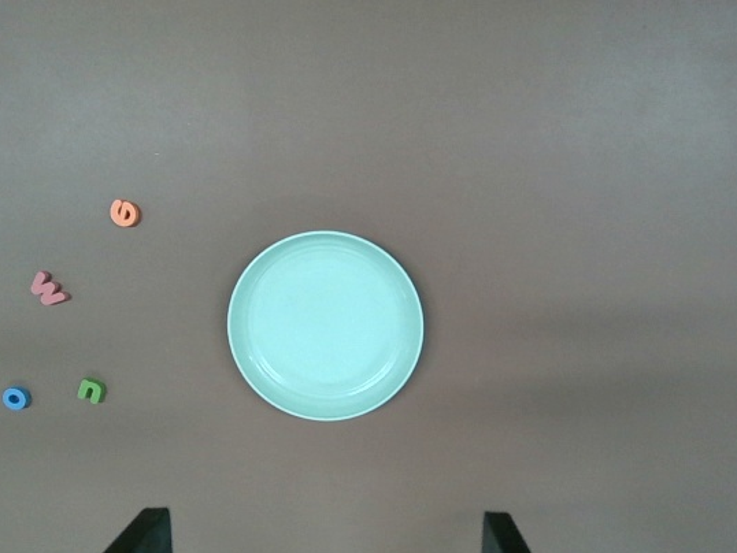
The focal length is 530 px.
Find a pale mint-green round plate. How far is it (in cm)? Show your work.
Position in the image: (325, 308)
Opposite edges: (228, 325), (422, 325)
Size in pixels = 422 - 228 = 194 px
Real size ≈ 19.7 cm
Distance from the camera = focal length × real size / size in pixels = 530 × 19.7 / 194 = 53.8 cm
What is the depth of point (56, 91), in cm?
50.3
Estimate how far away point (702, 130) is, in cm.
51.1
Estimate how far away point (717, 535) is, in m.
0.613
